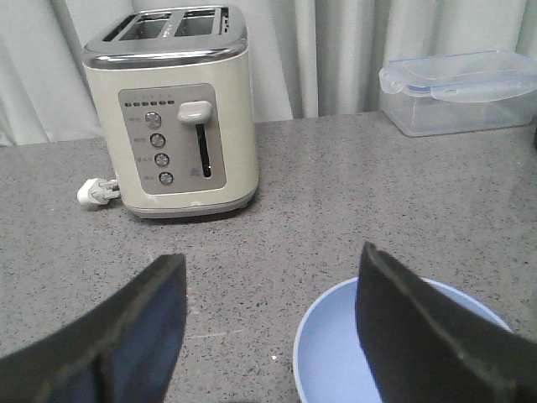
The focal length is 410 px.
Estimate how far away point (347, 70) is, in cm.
64.8
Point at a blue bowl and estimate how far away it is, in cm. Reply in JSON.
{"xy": [331, 369], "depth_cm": 27.5}
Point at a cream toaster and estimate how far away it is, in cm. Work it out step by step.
Pixel: (169, 70)
Opposite edges: (100, 119), (251, 105)
Apparent size = sqrt((251 - 100)**2 + (119 - 105)**2) = 152 px
Actual size ~ 14.0 cm
Distance = focal length * actual size / apparent size = 410 * 14.0 / 152 = 37.8 cm
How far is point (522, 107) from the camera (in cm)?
56.7
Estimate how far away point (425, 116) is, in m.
0.560
